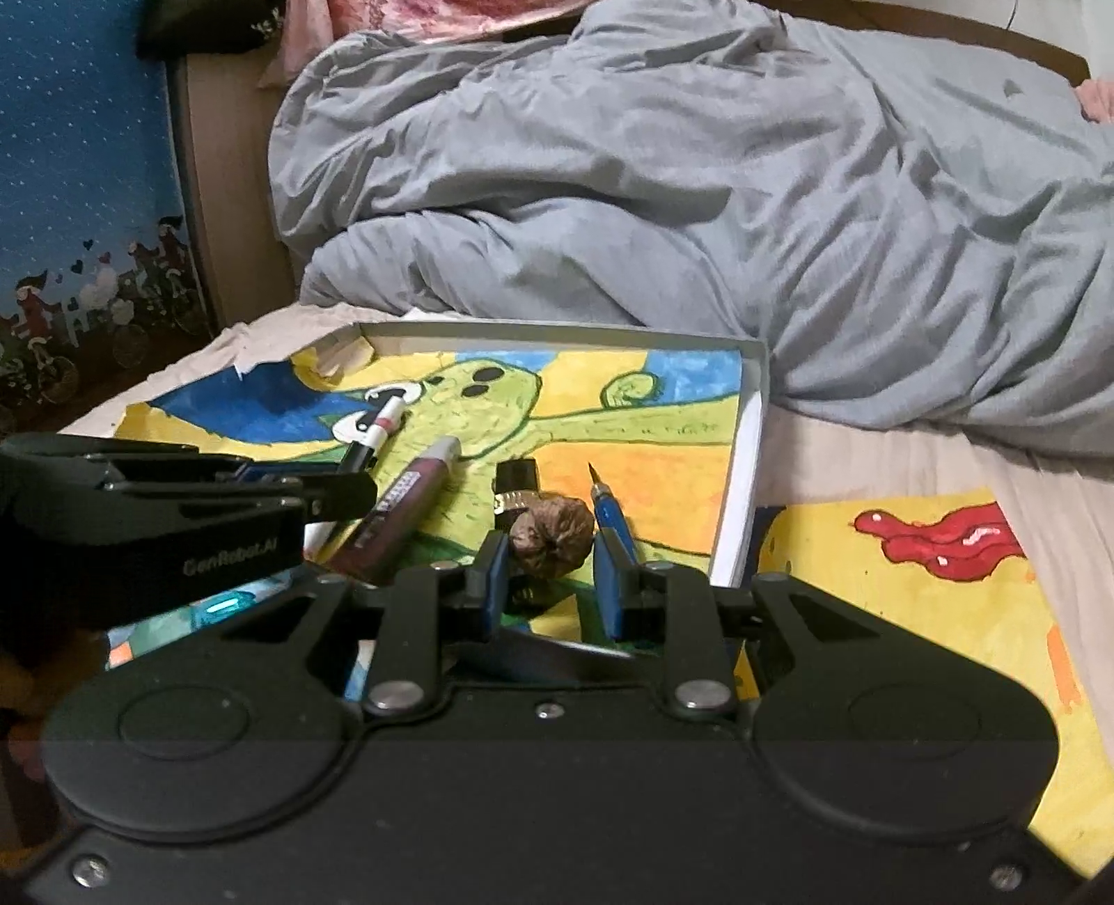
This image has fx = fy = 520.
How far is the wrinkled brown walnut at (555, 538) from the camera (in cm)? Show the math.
Real span ≈ 2.2 cm
Edge pixels: (536, 502), (572, 570)
Apparent span = √((572 - 536)² + (570 - 502)²) = 77 px
Distance from the camera = focal length × real span / apparent span = 520 × 2.2 / 77 = 14.9 cm
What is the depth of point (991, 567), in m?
0.154
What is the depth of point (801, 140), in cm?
33.3
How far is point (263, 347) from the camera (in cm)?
53.8
